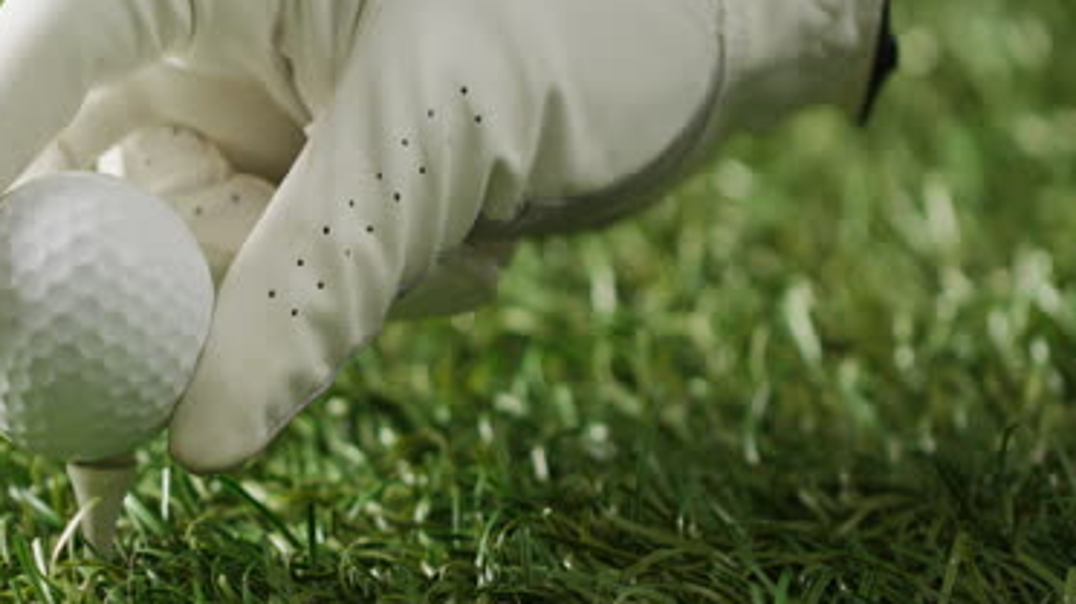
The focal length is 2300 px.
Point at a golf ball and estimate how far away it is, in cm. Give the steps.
Position in the image: (79, 316)
Opposite edges: (53, 455), (105, 177)
Size in pixels = √((105 − 53)² + (455 − 177)²) = 283 px
Actual size ≈ 4.3 cm
Distance = focal length × actual size / size in pixels = 2300 × 4.3 / 283 = 34.9 cm
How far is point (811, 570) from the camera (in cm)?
38.5
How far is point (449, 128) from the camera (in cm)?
37.3
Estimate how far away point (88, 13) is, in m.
0.352
